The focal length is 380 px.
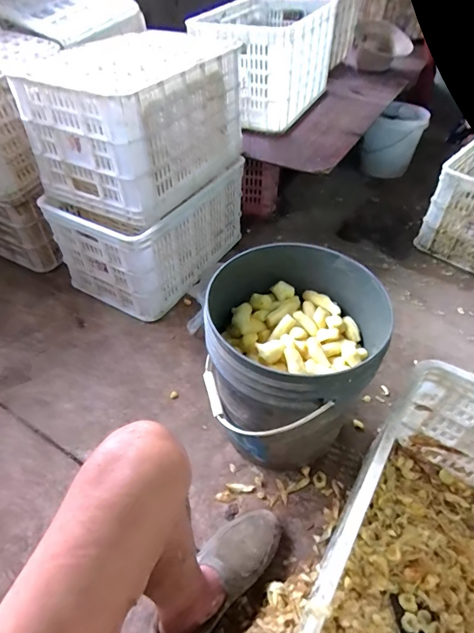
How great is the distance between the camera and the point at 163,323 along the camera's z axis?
1091 millimetres

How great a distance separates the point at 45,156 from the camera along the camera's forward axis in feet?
2.98

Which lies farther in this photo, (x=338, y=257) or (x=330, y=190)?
(x=330, y=190)

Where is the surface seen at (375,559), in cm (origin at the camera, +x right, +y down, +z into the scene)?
(23.3, 40.8, 63.8)

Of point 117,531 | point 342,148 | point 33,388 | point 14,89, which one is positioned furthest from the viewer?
point 342,148

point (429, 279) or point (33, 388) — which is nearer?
point (33, 388)

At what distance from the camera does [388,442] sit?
542 mm

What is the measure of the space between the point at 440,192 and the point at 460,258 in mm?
231

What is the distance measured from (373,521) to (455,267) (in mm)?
940

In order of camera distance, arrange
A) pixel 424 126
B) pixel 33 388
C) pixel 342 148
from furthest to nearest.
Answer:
pixel 424 126
pixel 342 148
pixel 33 388

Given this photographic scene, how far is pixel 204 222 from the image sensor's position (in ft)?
3.63

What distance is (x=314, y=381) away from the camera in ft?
1.73

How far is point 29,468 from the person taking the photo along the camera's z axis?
815mm

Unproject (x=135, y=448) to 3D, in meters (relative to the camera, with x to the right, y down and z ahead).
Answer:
(-0.087, 0.113, 0.326)

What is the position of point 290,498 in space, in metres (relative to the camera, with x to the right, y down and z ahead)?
(0.107, 0.365, 0.762)

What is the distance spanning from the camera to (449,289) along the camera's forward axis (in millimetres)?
1206

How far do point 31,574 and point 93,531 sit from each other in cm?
5.9

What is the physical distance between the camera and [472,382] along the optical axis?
2.052 feet

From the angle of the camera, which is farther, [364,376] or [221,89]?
[221,89]

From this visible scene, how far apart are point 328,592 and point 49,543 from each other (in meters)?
0.30

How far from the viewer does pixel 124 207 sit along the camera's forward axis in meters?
0.91

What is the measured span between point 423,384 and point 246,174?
97.0 cm

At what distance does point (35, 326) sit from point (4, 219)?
0.35 m
